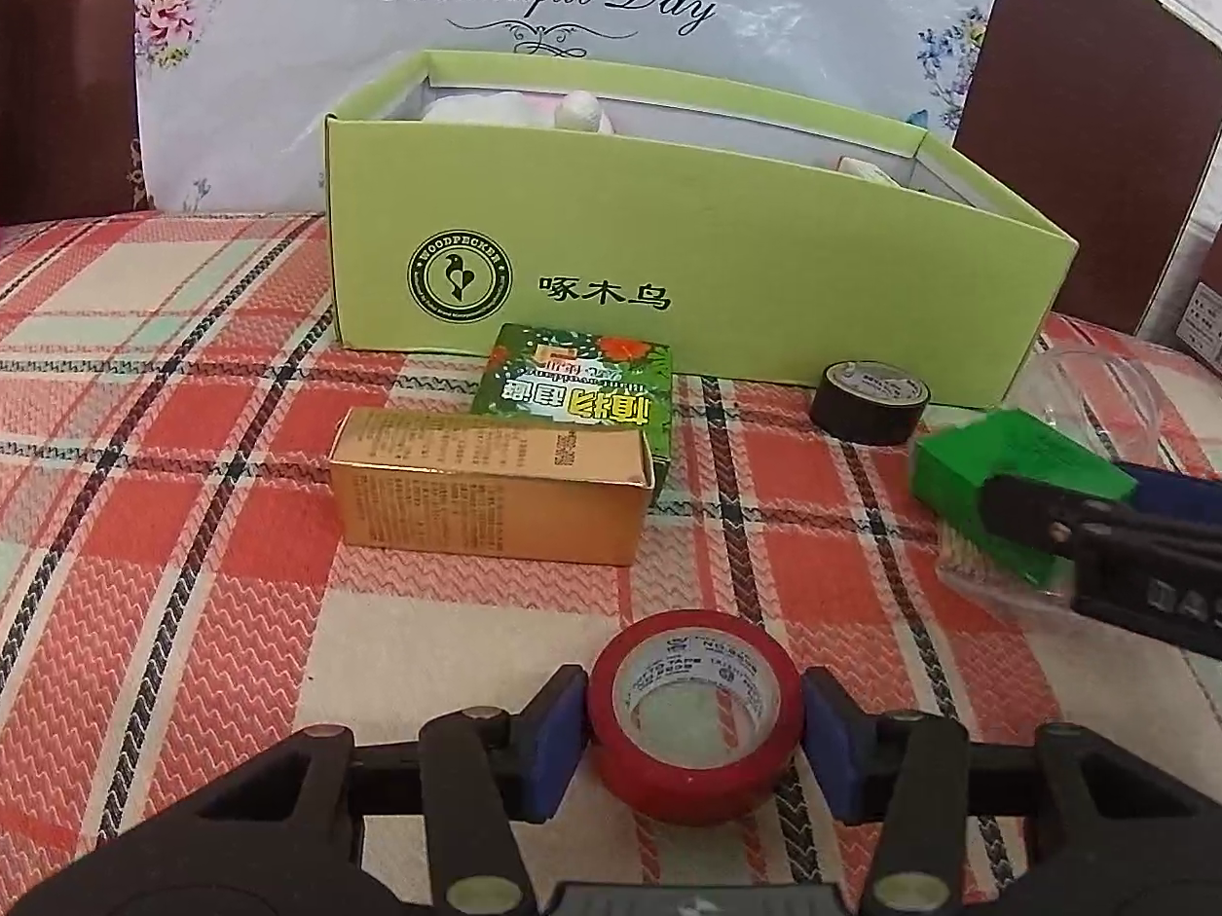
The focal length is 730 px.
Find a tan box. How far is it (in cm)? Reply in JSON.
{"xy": [416, 479], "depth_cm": 16.8}
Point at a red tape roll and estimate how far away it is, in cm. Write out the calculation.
Pixel: (692, 694)
Endpoints: (685, 610), (706, 824)
Size in the image = √((706 - 685)² + (824 - 610)²) = 215 px
True size ≈ 4.5 cm
Distance = focal length · true size / size in the image = 730 · 4.5 / 215 = 15.3 cm
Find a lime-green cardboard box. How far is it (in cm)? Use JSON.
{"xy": [708, 229], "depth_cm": 22.8}
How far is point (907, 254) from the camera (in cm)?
24.2
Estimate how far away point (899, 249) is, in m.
0.24
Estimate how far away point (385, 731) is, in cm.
14.5
